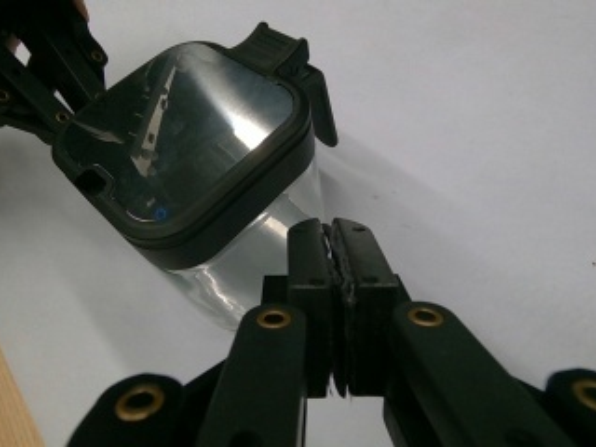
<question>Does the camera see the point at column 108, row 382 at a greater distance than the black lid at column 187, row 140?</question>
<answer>Yes</answer>
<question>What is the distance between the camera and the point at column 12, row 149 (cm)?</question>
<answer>Along the camera's viewing axis, the point at column 12, row 149 is 27.0 centimetres out.</answer>
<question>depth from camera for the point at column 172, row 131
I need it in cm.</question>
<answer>In this image, the depth of the point at column 172, row 131 is roughly 12.9 centimetres.</answer>
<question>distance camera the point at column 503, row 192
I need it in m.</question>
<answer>The point at column 503, row 192 lies at roughly 0.202 metres from the camera.</answer>
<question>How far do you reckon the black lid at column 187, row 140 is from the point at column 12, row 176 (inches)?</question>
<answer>The Euclidean distance from the black lid at column 187, row 140 to the point at column 12, row 176 measures 7.8 inches.</answer>
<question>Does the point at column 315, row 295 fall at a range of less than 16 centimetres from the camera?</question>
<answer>Yes</answer>
